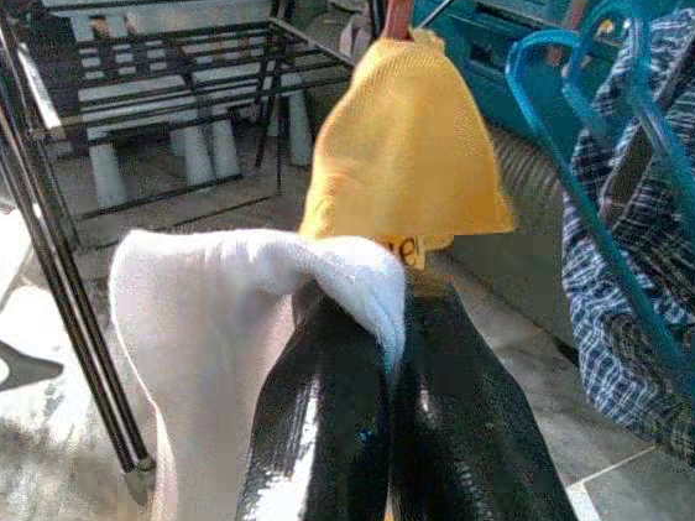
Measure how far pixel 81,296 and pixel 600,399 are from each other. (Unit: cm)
I'd say 64.5 cm.
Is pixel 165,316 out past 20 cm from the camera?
no
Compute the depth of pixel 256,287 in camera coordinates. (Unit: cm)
It's 8.6 cm away.
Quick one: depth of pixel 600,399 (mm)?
519 mm or so.
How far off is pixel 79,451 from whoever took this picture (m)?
About 0.815 m.
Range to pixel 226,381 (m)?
Its depth is about 0.103 m.
